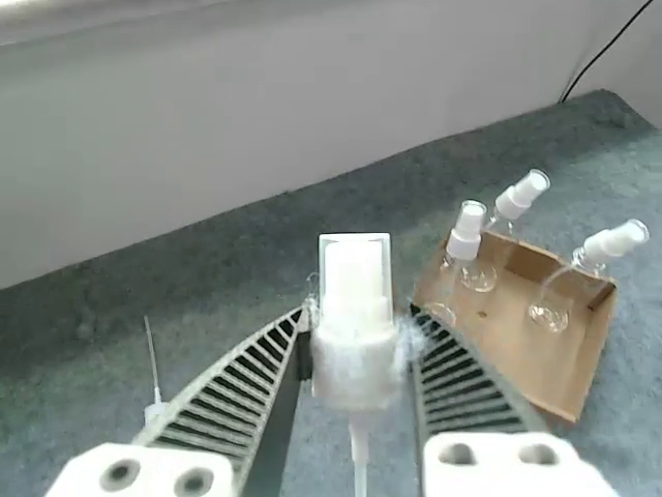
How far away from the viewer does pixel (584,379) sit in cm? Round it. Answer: About 37 cm.
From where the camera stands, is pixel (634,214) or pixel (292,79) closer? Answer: Should be pixel (292,79).
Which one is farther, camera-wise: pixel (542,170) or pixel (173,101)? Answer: Pixel (542,170) lies farther out.
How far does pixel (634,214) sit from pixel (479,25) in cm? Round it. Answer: 28 cm or so.
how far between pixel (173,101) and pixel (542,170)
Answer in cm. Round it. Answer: I'd say 44 cm.
